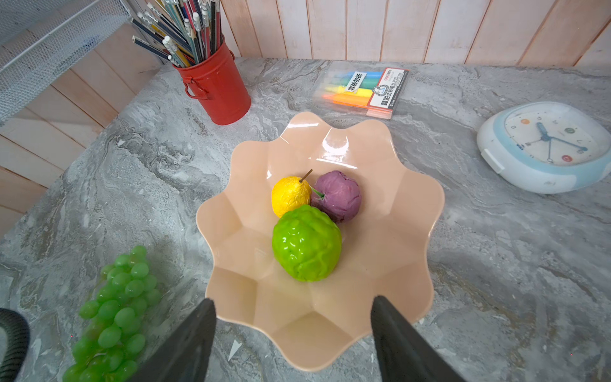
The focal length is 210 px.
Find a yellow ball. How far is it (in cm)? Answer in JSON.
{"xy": [291, 193], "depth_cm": 24.5}
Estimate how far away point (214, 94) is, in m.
0.37
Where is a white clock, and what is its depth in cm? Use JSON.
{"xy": [544, 145], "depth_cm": 22.2}
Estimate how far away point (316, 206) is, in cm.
24.6
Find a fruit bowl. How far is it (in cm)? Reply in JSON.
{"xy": [312, 317], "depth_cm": 20.2}
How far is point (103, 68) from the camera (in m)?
0.56
